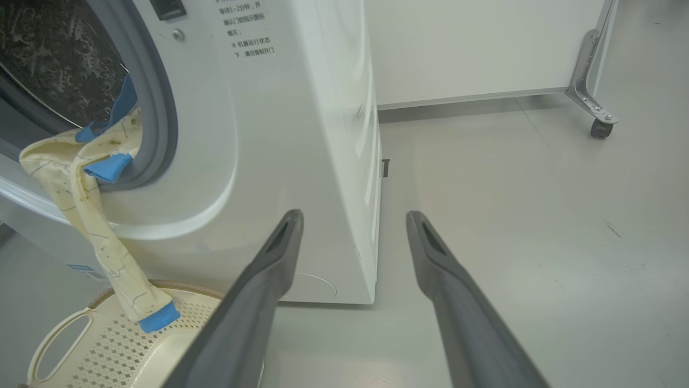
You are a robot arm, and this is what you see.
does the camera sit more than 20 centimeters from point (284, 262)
no
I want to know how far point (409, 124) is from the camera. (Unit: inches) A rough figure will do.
roughly 36 inches
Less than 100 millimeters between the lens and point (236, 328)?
yes
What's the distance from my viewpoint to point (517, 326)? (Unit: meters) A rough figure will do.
roughly 0.41 meters
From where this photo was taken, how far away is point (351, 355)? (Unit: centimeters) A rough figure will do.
roughly 42 centimeters
